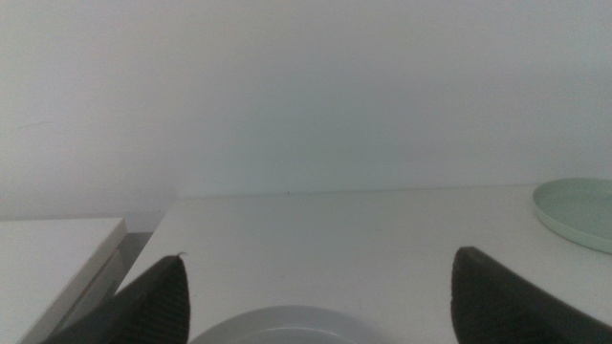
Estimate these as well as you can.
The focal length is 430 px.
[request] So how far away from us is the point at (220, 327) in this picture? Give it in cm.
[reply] 37.1cm
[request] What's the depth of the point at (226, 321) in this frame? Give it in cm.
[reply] 37.4cm
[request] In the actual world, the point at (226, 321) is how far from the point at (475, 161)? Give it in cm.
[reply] 43.7cm
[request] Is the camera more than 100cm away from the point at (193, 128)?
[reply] no
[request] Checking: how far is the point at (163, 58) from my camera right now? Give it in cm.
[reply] 57.7cm
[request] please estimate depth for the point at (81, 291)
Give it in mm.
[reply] 478mm
